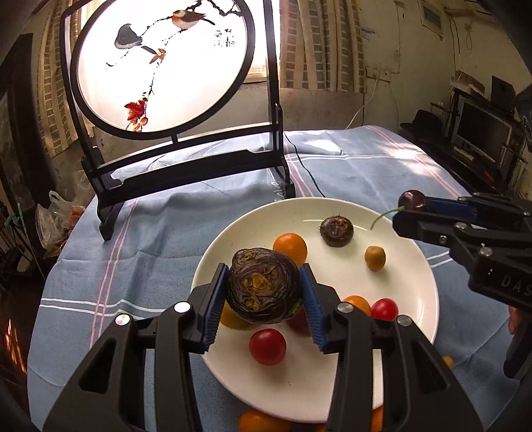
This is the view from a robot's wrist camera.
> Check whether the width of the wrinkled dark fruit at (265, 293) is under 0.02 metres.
no
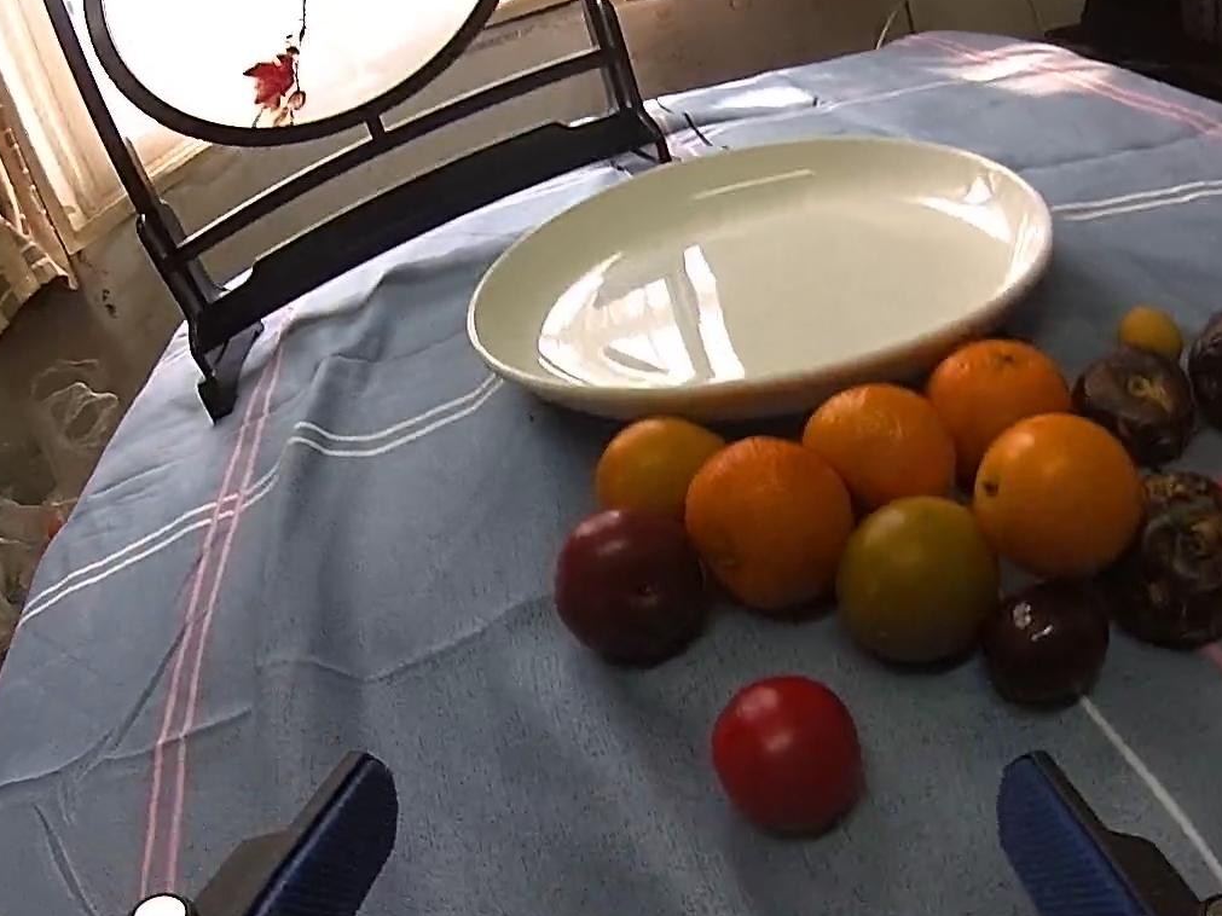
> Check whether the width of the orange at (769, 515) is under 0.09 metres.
yes
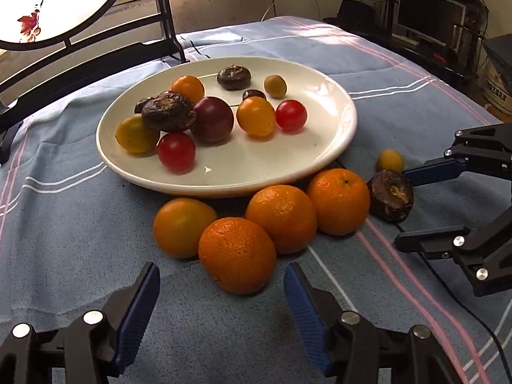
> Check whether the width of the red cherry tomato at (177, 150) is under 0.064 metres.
yes
